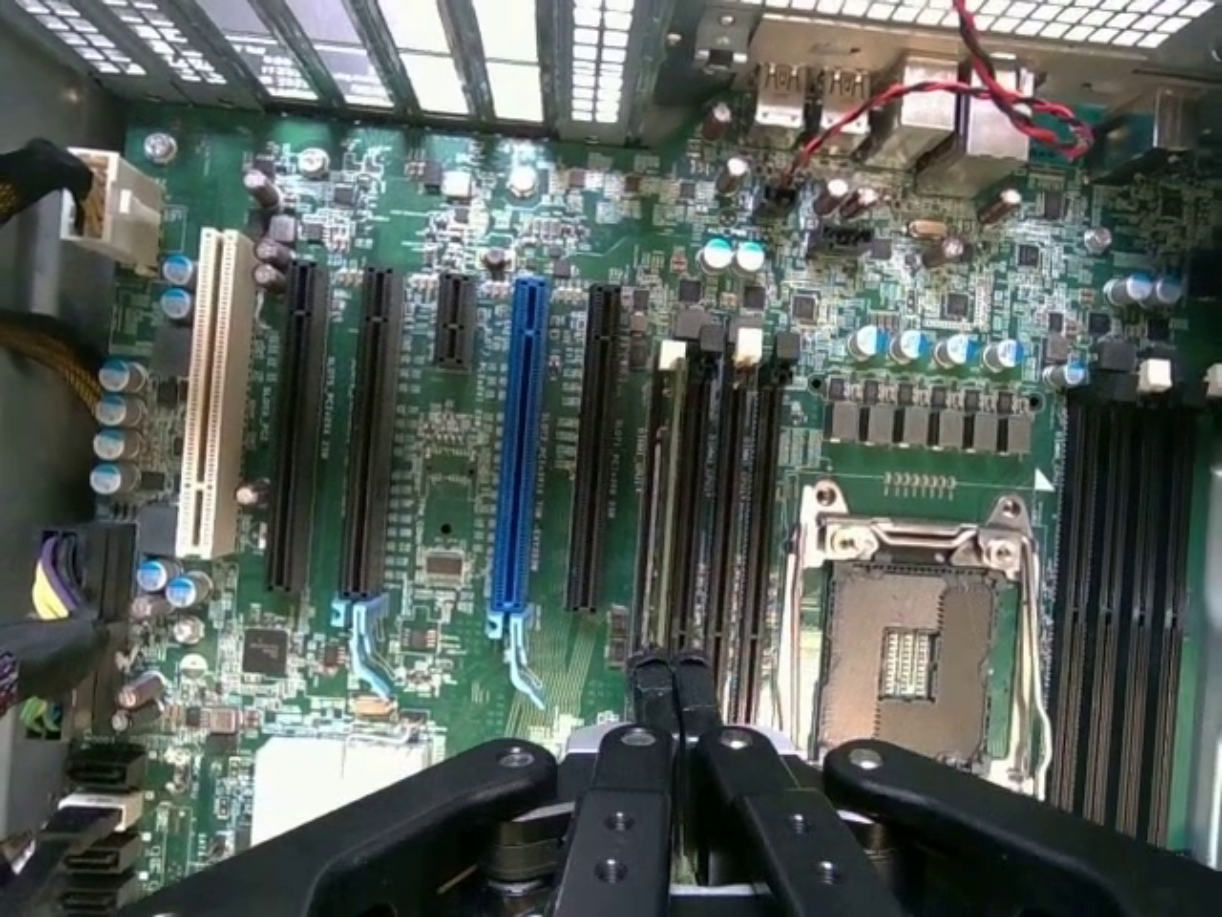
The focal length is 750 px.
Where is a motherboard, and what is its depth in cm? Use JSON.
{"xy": [562, 409], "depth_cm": 21.5}
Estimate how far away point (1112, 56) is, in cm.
18.9
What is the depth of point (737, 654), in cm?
21.5
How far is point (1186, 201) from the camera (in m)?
0.227
